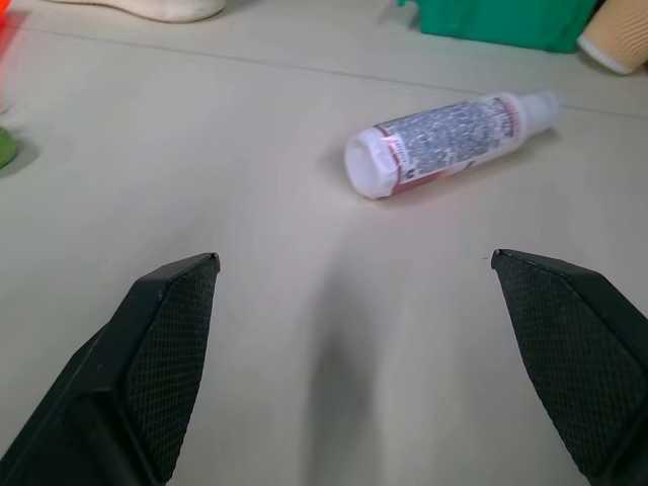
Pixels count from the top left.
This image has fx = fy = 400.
The spot at (327,264) vs the spot at (610,414): how much deeper into the scene is the first, in cm? 12.5
Does the camera see the spot at (354,330) at a greater distance than the spot at (213,278)? Return a boolean. true
How far do you reckon the spot at (48,27) is from the spot at (327,264), in cm? 39.0
Does the spot at (48,27) lie beyond 70 centimeters of the camera? Return a boolean. false
How far do you reckon the spot at (610,414) is from the spot at (213,278), in cm? 8.2
I'd like to know the distance between the spot at (407,456) and the spot at (127,305). Answer in cm. 10.5
closer one? the spot at (407,456) / the spot at (127,305) spot at (127,305)
